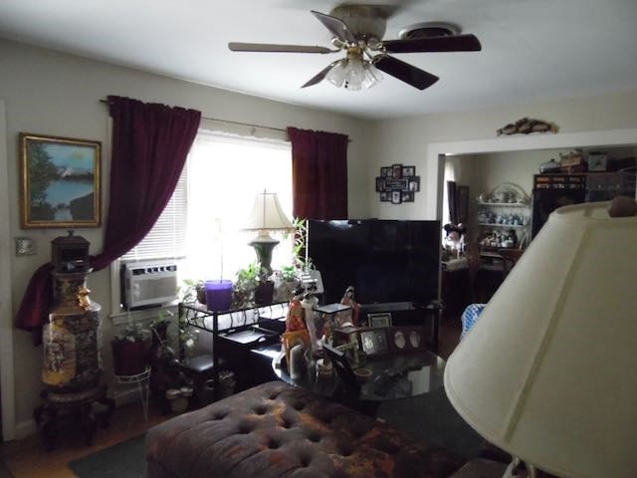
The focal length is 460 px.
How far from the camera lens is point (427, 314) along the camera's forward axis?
179 inches

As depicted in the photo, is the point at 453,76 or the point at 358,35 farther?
the point at 453,76

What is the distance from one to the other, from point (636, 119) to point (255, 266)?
339 centimetres

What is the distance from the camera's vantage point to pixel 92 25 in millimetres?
2533

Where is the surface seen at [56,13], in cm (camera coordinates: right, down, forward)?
(-136, -117, 238)

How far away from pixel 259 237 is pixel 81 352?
1.47m

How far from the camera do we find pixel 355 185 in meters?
5.41

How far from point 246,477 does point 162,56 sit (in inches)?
103

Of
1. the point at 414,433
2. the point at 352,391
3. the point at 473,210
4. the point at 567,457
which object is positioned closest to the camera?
the point at 567,457

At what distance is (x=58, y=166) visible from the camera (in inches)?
118

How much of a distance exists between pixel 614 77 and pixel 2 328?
4618 mm

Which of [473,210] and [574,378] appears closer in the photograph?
[574,378]

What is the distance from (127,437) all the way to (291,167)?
2.75m

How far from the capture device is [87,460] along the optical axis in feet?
8.76

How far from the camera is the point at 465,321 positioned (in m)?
3.12

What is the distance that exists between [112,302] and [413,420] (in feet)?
7.62

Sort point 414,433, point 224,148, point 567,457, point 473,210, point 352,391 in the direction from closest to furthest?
point 567,457
point 352,391
point 414,433
point 224,148
point 473,210

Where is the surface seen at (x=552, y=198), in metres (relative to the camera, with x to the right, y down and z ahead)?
(2.91, -0.50, 5.68)

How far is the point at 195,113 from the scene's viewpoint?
12.0 feet

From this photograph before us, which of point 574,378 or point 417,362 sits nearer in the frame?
point 574,378

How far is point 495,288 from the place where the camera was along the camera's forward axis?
616 centimetres

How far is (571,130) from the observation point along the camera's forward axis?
411cm

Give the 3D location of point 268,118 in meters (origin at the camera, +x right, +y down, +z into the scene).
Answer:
(-0.48, -1.15, 4.34)
